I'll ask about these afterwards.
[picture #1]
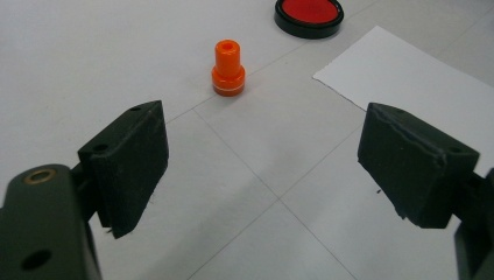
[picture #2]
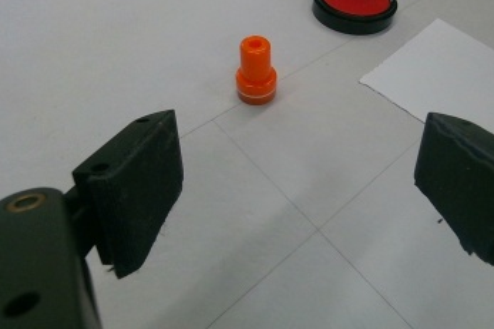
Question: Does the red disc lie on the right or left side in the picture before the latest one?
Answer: right

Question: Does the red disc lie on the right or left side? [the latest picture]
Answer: right

